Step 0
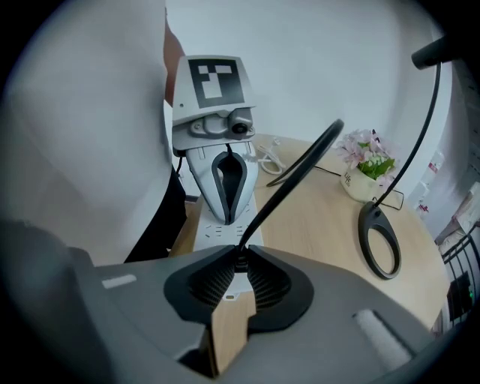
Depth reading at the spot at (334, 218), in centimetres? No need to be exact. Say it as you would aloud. Twenty-one centimetres
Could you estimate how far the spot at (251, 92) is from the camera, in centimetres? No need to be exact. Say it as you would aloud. Eleven centimetres
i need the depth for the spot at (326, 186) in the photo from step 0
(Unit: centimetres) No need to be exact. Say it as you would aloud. Twenty-nine centimetres
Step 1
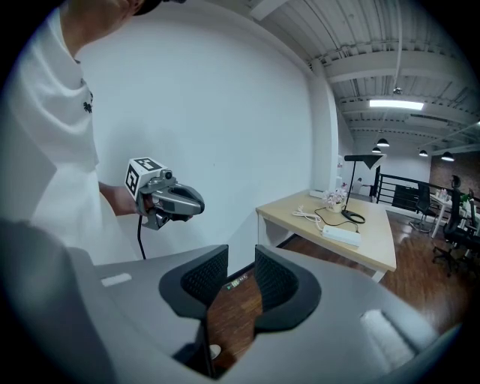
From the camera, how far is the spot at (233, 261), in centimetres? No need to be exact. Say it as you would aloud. Ninety-four centimetres
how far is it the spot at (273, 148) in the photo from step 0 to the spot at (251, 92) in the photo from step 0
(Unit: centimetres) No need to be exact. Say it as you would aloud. Forty-one centimetres
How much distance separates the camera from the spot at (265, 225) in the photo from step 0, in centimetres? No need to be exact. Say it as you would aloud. Nineteen centimetres
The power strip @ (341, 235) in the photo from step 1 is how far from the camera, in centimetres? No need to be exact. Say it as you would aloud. Forty-six centimetres
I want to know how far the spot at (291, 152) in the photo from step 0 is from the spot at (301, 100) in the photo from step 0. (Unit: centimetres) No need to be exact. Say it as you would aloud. Thirty-eight centimetres
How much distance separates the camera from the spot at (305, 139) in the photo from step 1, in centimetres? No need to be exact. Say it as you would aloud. One hundred twenty-nine centimetres
